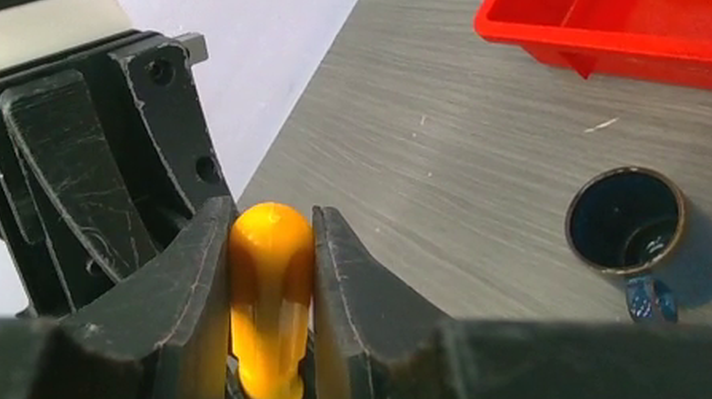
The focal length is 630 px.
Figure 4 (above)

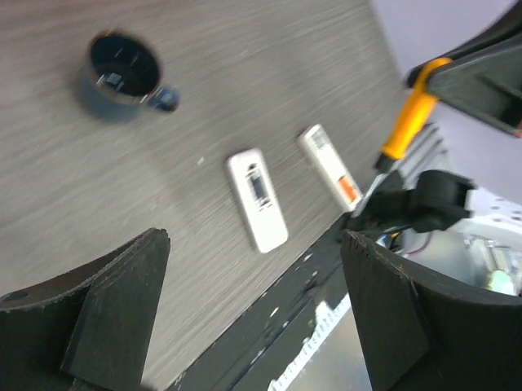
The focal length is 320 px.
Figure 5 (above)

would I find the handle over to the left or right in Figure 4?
Right.
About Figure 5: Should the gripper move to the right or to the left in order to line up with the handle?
Left.
